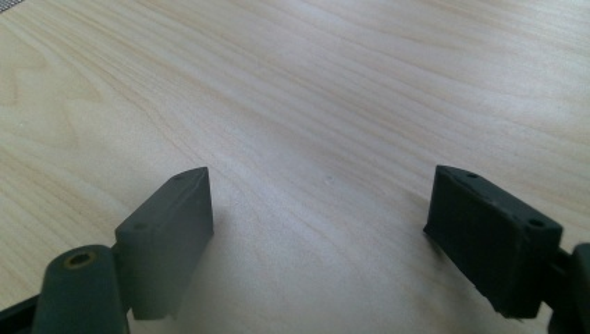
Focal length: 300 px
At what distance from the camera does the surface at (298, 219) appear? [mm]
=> 105
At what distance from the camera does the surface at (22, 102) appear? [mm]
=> 132
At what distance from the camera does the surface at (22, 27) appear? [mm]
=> 157
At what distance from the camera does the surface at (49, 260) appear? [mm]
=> 98
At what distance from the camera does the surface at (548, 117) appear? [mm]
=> 126
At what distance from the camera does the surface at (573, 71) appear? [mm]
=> 139
